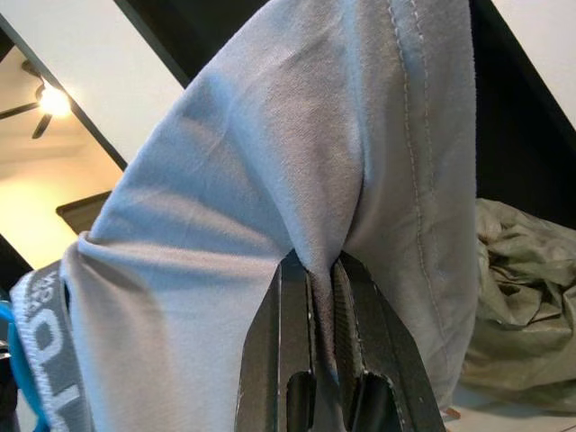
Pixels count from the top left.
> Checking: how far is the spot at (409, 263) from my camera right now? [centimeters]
10.8 centimeters
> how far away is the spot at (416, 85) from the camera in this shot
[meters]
0.083 meters
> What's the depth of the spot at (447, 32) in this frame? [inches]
3.1 inches
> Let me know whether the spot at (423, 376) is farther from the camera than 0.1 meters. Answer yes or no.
no
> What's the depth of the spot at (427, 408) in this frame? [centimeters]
6.6 centimeters
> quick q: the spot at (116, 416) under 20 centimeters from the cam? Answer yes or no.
yes
